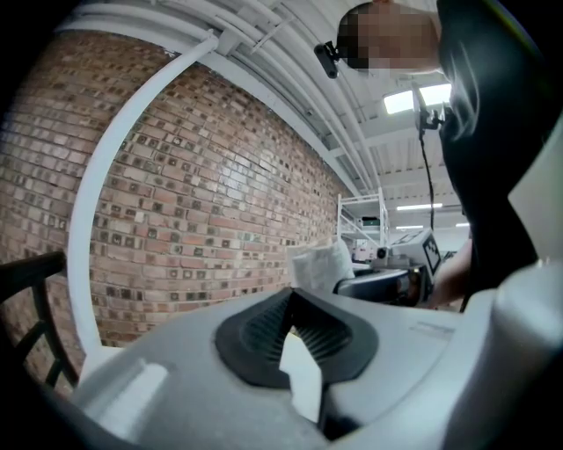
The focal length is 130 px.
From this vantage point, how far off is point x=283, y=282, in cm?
Depth: 103.7 centimeters.

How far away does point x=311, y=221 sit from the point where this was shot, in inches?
53.5 inches.

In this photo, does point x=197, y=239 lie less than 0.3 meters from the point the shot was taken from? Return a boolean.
False

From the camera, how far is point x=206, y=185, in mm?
About 655 millimeters.

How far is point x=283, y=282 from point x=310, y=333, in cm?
Around 103.9 centimeters, point to point.

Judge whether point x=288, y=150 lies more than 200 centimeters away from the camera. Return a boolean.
False

